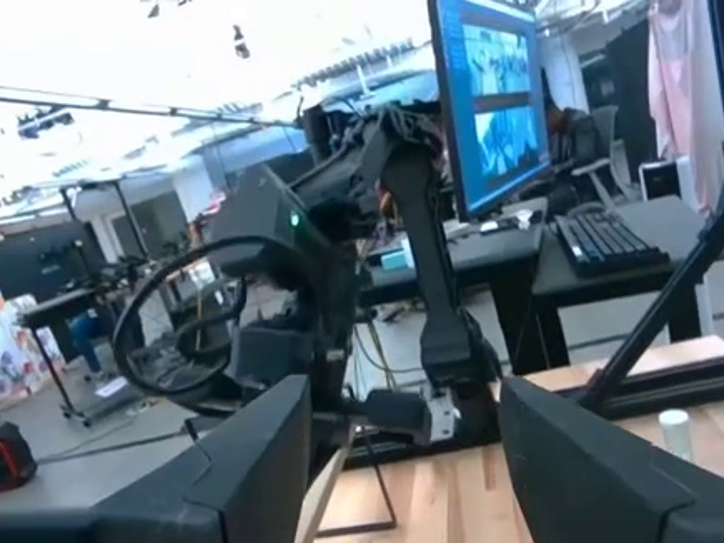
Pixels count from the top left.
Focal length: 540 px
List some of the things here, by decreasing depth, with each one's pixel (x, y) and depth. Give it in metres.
black desk: [54, 312]; 3.865 m
black desk: [668, 224]; 1.119 m
black computer monitor: [486, 59]; 1.073 m
black keyboard: [600, 244]; 1.066 m

